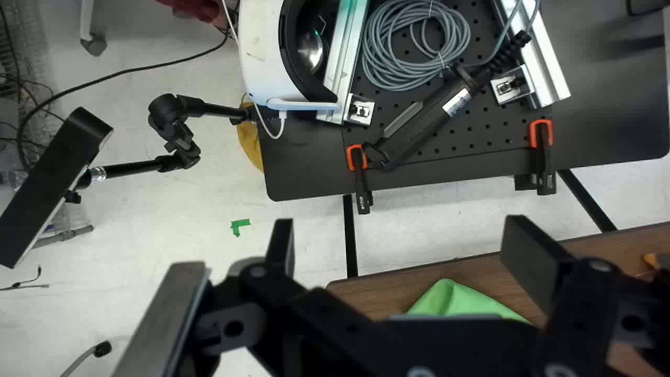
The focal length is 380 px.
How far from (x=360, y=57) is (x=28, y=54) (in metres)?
1.522

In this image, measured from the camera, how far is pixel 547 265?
12.9 cm

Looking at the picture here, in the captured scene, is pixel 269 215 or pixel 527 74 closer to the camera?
pixel 527 74

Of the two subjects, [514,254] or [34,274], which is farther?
[34,274]

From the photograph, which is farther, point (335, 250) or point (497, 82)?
point (335, 250)

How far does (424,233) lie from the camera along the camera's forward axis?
4.497 ft

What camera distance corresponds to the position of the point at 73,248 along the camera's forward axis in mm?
1555

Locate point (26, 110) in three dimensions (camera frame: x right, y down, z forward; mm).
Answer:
(-1188, -307, 1481)

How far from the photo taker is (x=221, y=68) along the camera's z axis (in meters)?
1.362

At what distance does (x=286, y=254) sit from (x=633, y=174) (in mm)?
1479

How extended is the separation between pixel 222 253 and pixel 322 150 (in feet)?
3.205

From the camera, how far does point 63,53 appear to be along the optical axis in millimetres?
1452

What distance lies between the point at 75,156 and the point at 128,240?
45.66 inches

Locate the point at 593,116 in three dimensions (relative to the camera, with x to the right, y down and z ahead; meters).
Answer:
(0.380, -0.108, 0.566)

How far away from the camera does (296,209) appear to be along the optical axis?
55.99 inches

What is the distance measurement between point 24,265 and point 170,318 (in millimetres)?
1983

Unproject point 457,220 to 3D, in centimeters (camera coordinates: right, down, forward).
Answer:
(42.7, 10.8, 134.8)

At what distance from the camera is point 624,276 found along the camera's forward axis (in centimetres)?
11.9

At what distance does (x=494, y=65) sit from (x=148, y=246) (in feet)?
4.617

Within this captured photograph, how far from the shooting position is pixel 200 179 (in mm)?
1436

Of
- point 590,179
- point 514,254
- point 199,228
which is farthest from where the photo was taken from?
point 199,228

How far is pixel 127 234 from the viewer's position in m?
1.509

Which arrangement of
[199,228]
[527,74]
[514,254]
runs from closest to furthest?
[514,254], [527,74], [199,228]
